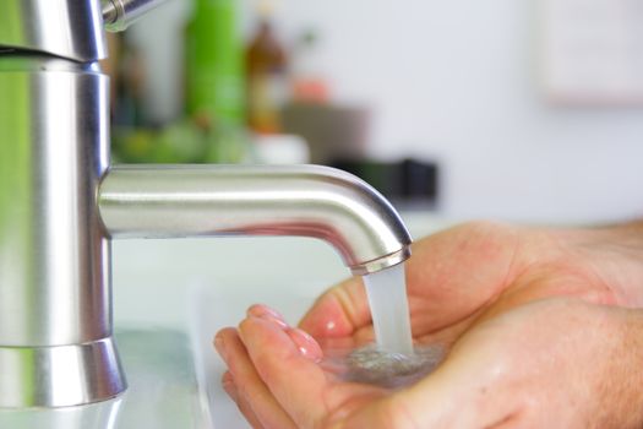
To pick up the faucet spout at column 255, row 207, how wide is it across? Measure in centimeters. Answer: Probably around 3.0 centimeters.
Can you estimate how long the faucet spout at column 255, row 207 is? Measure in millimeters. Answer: Approximately 130 millimeters.
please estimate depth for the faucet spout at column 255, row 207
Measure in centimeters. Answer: Its depth is about 65.7 centimeters.
